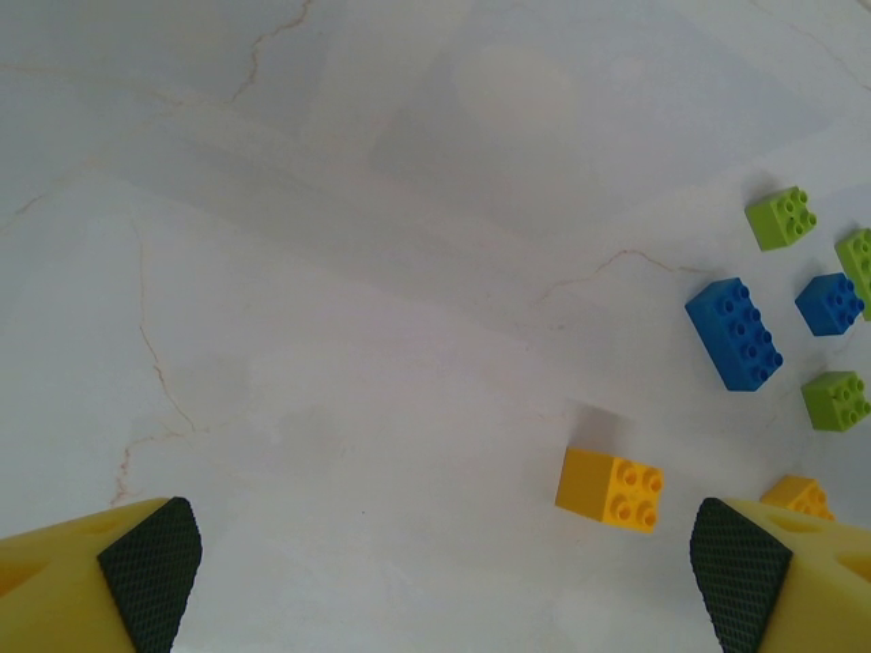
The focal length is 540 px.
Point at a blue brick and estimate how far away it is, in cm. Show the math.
Location: (727, 320)
Edges: (709, 284), (760, 385)
Apparent size = sqrt((760 - 709)**2 + (385 - 284)**2) = 113 px
Physical size ~ 6.7 cm
Depth = focal length * physical size / apparent size = 540 * 6.7 / 113 = 32.0 cm
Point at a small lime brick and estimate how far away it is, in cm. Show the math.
Location: (781, 218)
Edges: (772, 195), (793, 243)
Apparent size = sqrt((793 - 772)**2 + (243 - 195)**2) = 52 px
Physical size ~ 3.3 cm
Depth = focal length * physical size / apparent size = 540 * 3.3 / 52 = 34.3 cm
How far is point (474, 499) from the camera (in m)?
0.26
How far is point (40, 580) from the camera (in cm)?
6.4
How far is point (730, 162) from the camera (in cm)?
35.5
